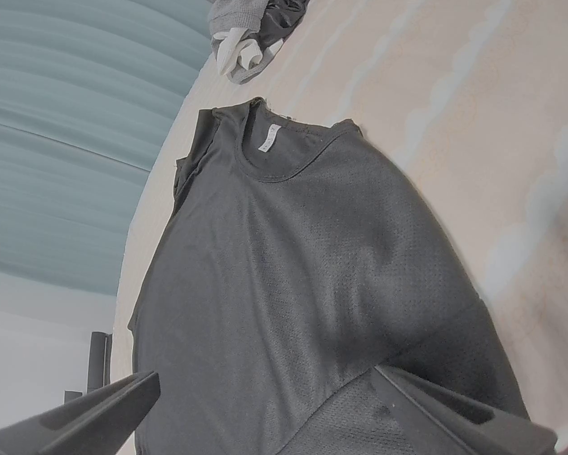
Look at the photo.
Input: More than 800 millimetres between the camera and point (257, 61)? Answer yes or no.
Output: No
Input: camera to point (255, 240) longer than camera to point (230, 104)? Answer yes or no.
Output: No
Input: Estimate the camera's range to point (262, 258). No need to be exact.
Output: 186 millimetres
